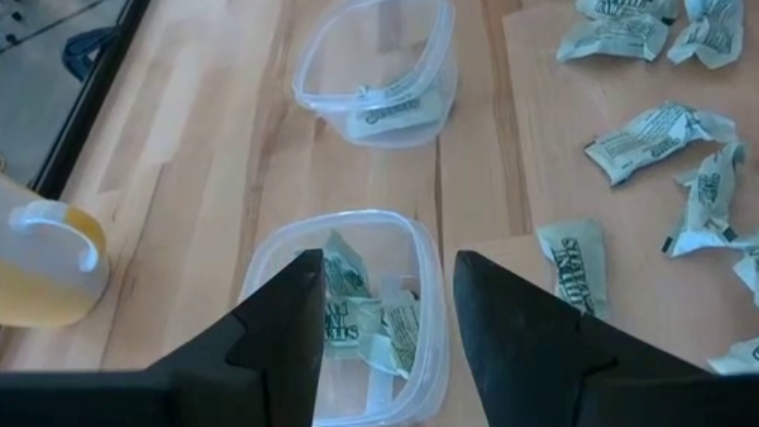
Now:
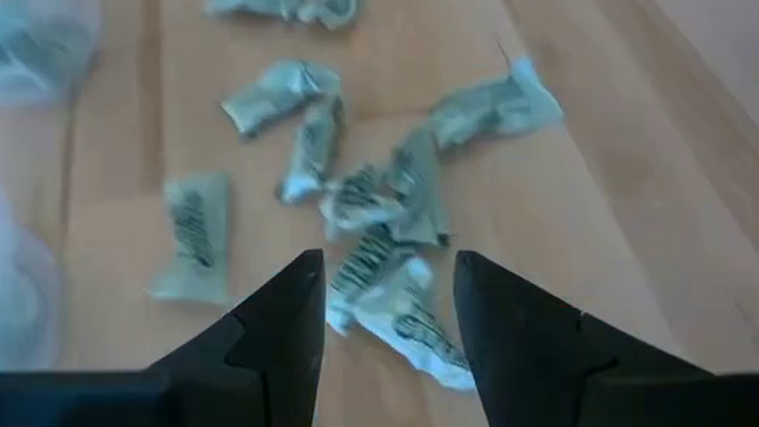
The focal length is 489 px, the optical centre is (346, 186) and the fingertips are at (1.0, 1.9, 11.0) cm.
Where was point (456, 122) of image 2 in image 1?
out of view
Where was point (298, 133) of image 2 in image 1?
[689, 184]
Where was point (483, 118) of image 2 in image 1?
out of view
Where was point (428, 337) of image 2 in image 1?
out of view
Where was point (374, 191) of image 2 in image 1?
out of view
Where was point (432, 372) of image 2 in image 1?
out of view
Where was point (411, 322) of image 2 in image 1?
out of view
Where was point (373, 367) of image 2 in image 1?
out of view
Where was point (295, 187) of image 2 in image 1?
[690, 242]
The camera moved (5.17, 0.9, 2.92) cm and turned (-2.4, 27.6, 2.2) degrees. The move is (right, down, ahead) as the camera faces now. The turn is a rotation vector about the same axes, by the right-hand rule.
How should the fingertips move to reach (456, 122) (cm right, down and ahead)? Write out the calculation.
In image 1: out of view, so can't triangulate
Depth ≈ 20.4 cm
Right of the camera = (x - centre x) · depth / focal length = (456 - 346) · 20.4 / 489 = 4.6 cm
Down from the camera = (y - centre y) · depth / focal length = (122 - 186) · 20.4 / 489 = -2.7 cm
From the fingertips = (right, down, depth) - fingertips = (4.6, -2.7, 20.4) - (1.0, 1.9, 11.0) = (3.6, -4.6, 9.4) cm
Would the fingertips close on that exact spot? no
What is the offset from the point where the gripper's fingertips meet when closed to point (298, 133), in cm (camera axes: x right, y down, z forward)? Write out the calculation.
In image 1: (689, 184)
Lens distortion: small
With the camera's turn undone = (689, 184) rotated by (2.4, -27.6, -2.2) degrees = (410, 158)
Shift in x = 410 - 298 = 112 px
Pixels from centre = 410 - 346 = 64 px
Depth = (focal length · move right - pixels from centre · move ahead) / shift = (489 · 5.17 - 64 · 2.92) / 112 = (2528.13 - 186.88) / 112 = 2341.25 / 112 = 20.9 cm
Right of the camera = (x - centre x) · depth / focal length = (298 - 346) · 20.9 / 489 = -2.1 cm
Down from the camera = (y - centre y) · depth / focal length = (133 - 186) · 20.9 / 489 = -2.3 cm
From the fingertips = (right, down, depth) - fingertips = (-2.1, -2.3, 20.9) - (1.0, 1.9, 11.0) = (-3.1, -4.2, 9.9) cm
Would the fingertips close on that exact spot? no
